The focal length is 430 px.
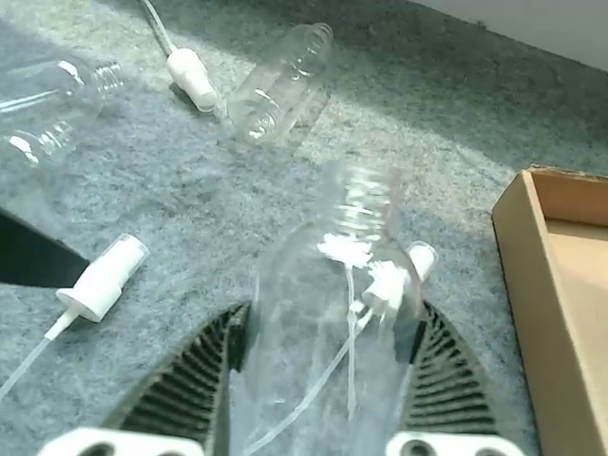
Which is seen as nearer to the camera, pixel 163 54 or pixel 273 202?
pixel 273 202

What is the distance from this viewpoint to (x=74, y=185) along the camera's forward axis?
0.245m

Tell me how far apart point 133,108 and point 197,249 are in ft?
0.387

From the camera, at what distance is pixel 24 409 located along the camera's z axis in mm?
181

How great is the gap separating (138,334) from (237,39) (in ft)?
0.804

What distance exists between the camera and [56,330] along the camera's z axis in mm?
190

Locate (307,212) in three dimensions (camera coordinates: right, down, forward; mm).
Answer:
(-5, -10, 257)

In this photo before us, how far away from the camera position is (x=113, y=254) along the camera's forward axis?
213 mm

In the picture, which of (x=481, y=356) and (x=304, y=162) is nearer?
(x=481, y=356)

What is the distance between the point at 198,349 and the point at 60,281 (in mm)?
68

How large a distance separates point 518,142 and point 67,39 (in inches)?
13.40

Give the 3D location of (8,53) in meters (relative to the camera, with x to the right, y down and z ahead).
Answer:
(-0.215, -0.122, 0.297)

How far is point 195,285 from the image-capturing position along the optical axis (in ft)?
0.729

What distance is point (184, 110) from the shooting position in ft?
0.951

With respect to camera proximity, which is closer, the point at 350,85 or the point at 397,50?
the point at 350,85

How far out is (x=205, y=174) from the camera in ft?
0.860

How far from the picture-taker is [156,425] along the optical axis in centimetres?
7.8
